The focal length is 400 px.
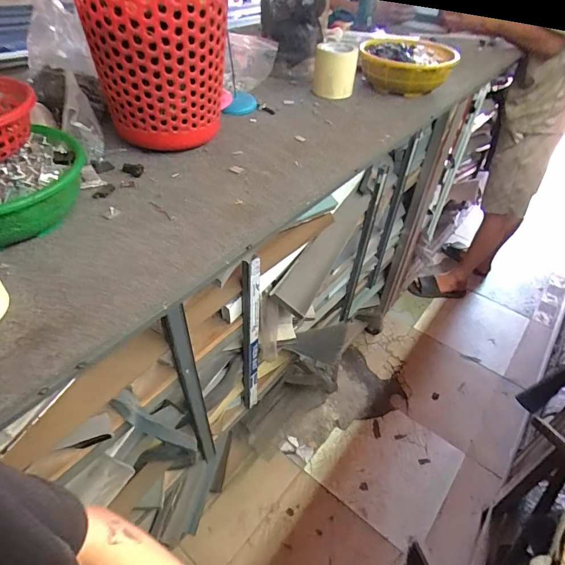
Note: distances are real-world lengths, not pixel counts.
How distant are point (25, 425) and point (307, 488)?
3.321 feet

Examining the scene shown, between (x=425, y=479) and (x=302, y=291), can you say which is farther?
(x=425, y=479)

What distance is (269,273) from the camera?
2.421ft

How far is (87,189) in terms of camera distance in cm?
58.7

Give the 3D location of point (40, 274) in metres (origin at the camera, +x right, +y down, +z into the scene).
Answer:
(-0.279, -0.010, 0.461)

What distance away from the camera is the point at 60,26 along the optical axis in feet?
2.492

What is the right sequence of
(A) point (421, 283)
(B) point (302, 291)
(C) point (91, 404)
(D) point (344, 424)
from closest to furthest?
(C) point (91, 404)
(B) point (302, 291)
(D) point (344, 424)
(A) point (421, 283)

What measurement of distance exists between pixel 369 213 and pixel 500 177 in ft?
2.720

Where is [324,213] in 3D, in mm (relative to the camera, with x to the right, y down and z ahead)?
(85, -137, 795)

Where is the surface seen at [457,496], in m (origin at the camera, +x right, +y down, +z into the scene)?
(0.549, 0.673, 1.254)

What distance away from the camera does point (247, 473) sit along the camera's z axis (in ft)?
4.050

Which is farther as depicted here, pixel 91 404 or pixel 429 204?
pixel 429 204

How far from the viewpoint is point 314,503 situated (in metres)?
1.237

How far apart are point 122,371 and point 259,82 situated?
0.664 meters

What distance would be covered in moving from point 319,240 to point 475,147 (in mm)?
1141

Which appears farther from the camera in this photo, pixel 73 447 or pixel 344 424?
pixel 344 424

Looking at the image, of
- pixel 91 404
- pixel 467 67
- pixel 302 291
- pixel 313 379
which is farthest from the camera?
pixel 313 379

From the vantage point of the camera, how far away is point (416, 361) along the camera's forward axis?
5.200ft

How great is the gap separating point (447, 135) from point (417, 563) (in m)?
1.015

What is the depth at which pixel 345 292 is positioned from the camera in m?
1.120

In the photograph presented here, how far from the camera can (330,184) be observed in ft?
2.055

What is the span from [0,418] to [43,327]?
0.094 metres

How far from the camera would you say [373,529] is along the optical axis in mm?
1177
